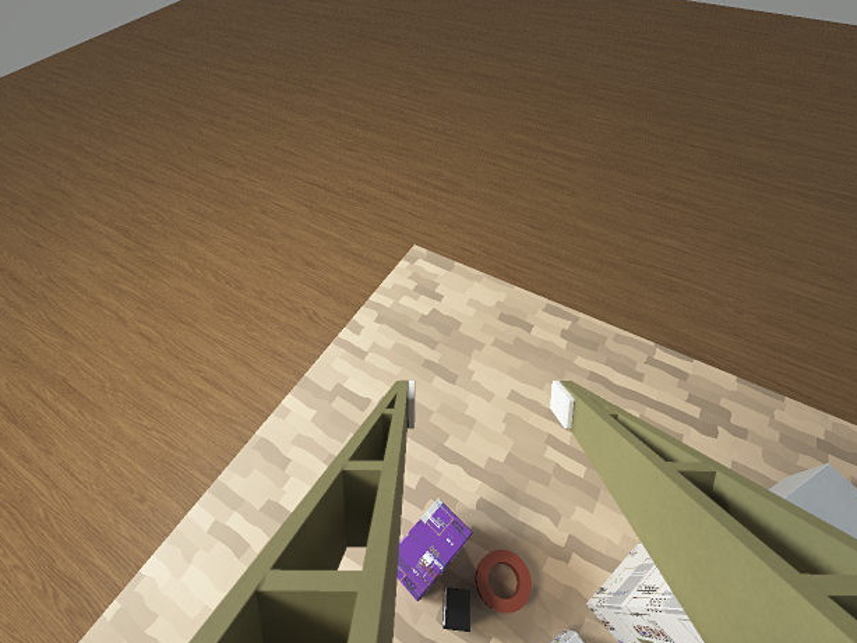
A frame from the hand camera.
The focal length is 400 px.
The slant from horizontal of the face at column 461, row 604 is 0°.
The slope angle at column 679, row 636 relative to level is 90°.
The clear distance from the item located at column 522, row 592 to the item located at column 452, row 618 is 0.4 in.
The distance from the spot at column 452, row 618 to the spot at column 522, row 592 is 3.3 in.
